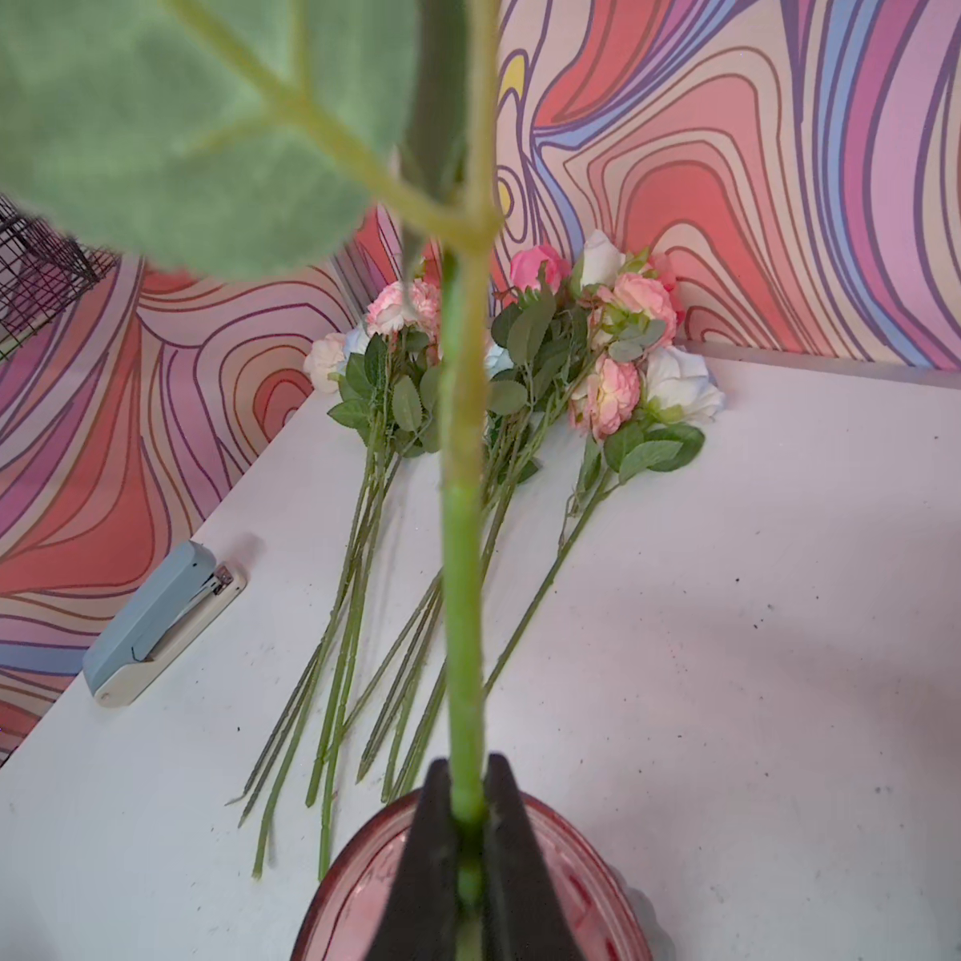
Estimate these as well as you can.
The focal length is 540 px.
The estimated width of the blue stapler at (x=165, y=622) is 6.4 centimeters.
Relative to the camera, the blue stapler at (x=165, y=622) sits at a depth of 49.0 centimeters.
